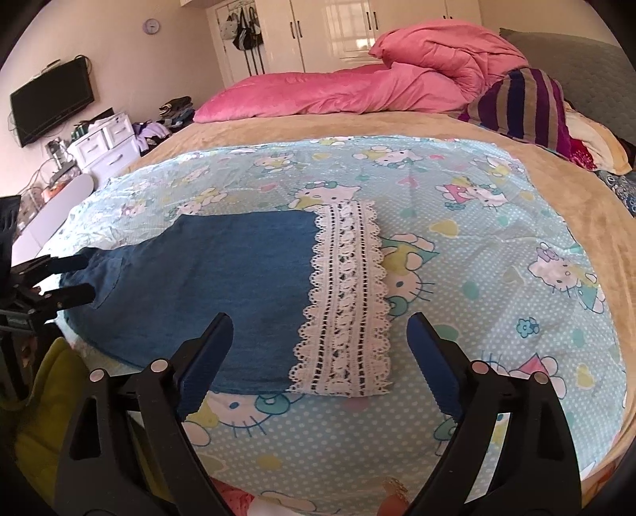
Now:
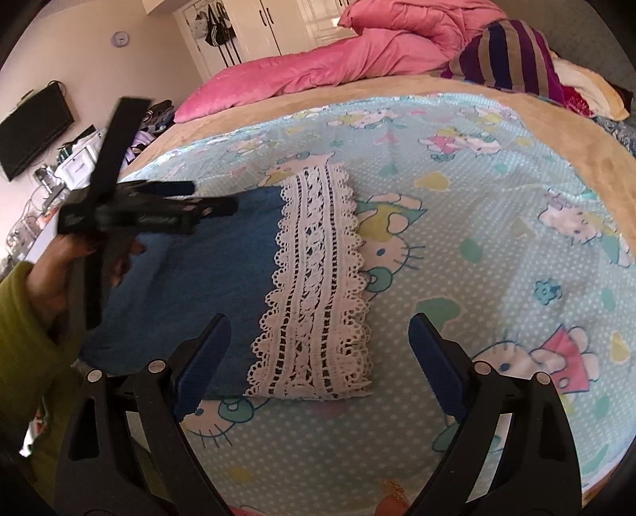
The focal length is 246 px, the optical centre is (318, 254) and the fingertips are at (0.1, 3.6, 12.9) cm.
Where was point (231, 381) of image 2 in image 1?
[272, 379]
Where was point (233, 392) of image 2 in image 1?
[276, 388]
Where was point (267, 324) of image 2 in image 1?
[306, 334]
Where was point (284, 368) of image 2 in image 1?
[323, 370]
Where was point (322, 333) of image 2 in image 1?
[358, 343]
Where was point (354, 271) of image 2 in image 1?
[380, 297]
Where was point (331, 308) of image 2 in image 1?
[365, 325]
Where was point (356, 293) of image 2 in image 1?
[383, 315]
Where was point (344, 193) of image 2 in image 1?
[373, 230]
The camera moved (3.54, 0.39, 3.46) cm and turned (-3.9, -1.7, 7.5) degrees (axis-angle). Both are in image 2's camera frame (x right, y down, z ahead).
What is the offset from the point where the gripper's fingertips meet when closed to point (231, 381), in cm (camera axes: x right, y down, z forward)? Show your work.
Match in image 1: (272, 379)
Lens distortion: too large to triangulate
Estimated depth ≈ 12.7 cm
Right of the camera ≈ -5.3 cm
Down from the camera ≈ 7.7 cm
Offset = (right, down, depth) − fingertips = (-5.3, 7.7, 12.7) − (0.1, 3.6, 12.9) = (-5.4, 4.1, -0.2) cm
Would the fingertips close on that exact spot? no
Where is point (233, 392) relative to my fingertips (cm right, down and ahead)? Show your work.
Match in image 1: (276, 388)
Lens distortion: too large to triangulate
Estimated depth ≈ 12.1 cm
Right of the camera ≈ -5.0 cm
Down from the camera ≈ 8.2 cm
Offset = (right, down, depth) − fingertips = (-5.0, 8.2, 12.1) − (0.1, 3.6, 12.9) = (-5.1, 4.6, -0.8) cm
Would the fingertips close on that exact spot? no
